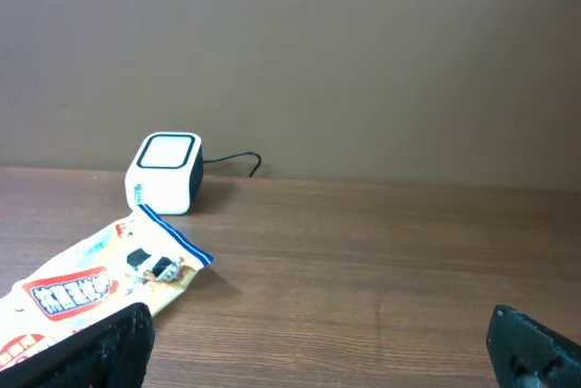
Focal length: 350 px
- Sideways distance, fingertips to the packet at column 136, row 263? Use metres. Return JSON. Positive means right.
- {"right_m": -0.180}
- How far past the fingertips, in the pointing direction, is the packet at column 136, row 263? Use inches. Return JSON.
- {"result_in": 8.0}
